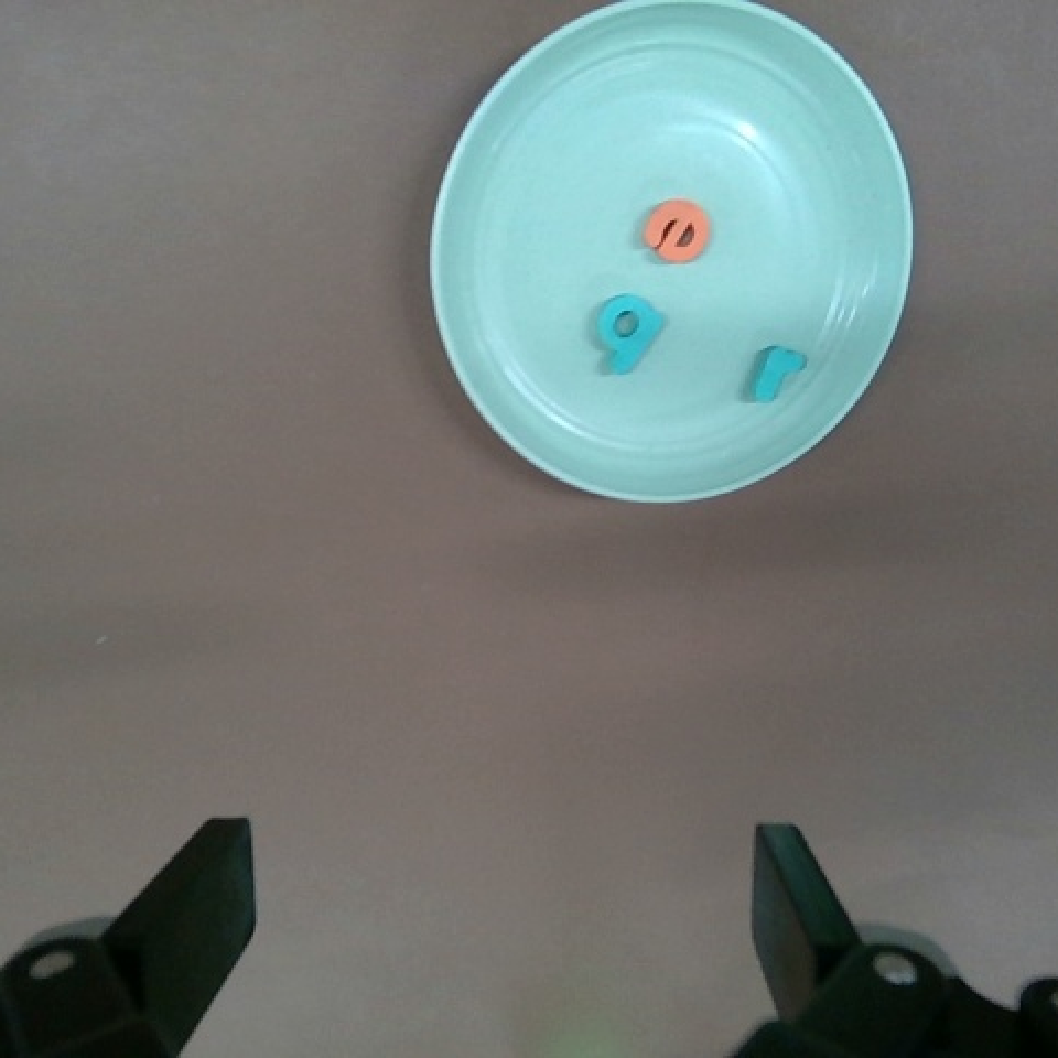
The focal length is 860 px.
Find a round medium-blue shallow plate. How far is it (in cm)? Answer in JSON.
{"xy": [717, 104], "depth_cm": 34.2}
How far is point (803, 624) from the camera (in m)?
0.439
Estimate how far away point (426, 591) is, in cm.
41.5
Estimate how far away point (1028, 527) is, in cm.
43.0
